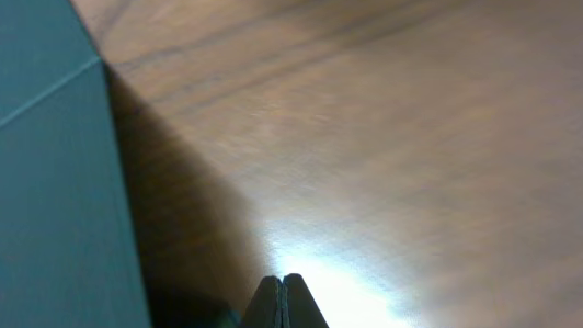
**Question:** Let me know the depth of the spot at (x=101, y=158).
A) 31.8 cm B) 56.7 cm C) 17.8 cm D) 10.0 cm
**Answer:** C) 17.8 cm

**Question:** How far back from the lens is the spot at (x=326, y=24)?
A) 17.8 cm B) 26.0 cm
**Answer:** A) 17.8 cm

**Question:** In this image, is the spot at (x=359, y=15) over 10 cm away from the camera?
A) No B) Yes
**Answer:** B) Yes

